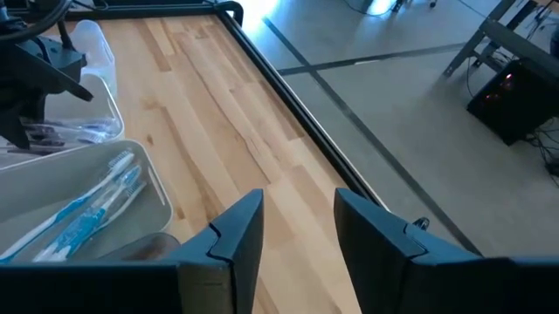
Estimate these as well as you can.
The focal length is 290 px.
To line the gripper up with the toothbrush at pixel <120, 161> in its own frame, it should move 0.205 m to the left and 0.075 m down.
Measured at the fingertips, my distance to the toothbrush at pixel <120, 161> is 0.316 m.
